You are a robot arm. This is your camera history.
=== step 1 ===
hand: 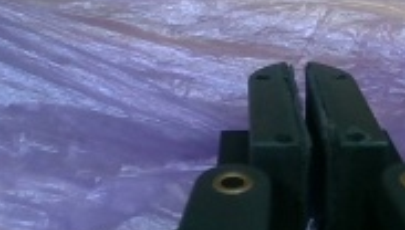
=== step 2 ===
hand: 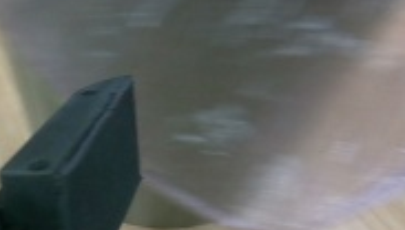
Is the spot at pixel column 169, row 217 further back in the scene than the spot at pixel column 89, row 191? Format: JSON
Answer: {"value": true}
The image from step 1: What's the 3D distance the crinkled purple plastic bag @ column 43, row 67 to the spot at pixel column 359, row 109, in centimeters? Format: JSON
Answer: {"value_cm": 6.7}
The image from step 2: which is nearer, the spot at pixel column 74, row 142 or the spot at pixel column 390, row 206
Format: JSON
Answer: {"value": "spot at pixel column 74, row 142"}
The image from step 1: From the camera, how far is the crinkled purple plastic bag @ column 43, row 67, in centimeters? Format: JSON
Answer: {"value_cm": 10.6}
